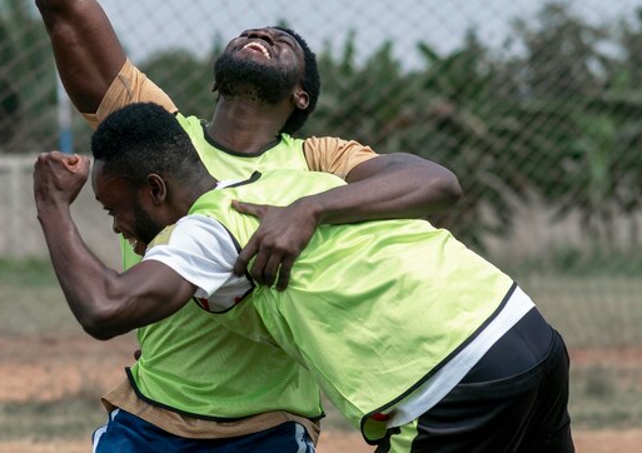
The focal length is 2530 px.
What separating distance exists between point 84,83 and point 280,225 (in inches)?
86.4

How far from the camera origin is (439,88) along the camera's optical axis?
2118cm

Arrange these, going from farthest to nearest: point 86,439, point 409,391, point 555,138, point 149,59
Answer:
point 555,138 > point 149,59 > point 86,439 > point 409,391

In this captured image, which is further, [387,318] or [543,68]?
[543,68]

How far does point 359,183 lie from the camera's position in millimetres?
6493

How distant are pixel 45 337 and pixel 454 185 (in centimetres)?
1944

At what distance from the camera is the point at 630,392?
19802mm

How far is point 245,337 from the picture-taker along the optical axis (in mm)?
6897

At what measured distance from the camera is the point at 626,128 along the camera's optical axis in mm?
29283

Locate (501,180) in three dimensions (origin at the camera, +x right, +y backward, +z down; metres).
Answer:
(1.64, -23.08, -0.42)

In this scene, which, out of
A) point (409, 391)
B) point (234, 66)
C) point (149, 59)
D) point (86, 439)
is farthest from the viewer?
point (149, 59)

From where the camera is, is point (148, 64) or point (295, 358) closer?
point (295, 358)

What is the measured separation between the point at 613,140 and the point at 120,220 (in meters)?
22.5

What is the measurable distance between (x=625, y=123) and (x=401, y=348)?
22340 mm

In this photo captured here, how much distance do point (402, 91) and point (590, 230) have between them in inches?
834

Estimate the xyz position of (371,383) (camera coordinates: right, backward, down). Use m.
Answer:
(0.12, -5.95, 0.37)

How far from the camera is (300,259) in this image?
6156 millimetres

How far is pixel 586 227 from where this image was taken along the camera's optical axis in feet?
124

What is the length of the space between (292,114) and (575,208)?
3849cm

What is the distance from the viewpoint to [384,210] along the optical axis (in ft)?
21.1

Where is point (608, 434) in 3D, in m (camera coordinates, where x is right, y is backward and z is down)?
(1.81, -15.92, 1.31)

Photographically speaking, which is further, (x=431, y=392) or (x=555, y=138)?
(x=555, y=138)

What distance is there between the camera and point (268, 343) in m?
6.79
